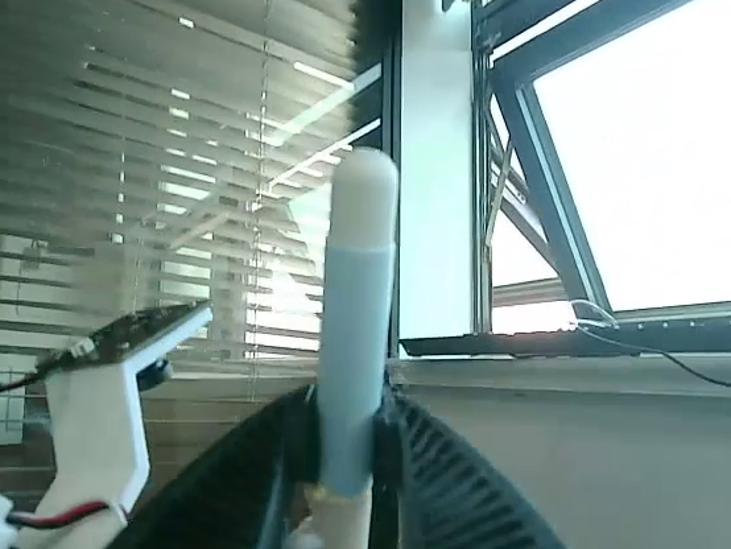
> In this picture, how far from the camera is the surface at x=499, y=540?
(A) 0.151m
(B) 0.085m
B
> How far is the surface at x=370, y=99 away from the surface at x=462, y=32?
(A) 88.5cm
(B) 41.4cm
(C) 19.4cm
C
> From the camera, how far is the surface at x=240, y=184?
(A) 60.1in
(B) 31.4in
B
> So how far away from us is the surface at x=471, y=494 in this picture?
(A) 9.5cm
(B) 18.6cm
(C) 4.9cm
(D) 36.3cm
A
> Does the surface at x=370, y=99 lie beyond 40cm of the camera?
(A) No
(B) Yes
B
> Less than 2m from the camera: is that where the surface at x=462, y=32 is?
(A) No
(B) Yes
B
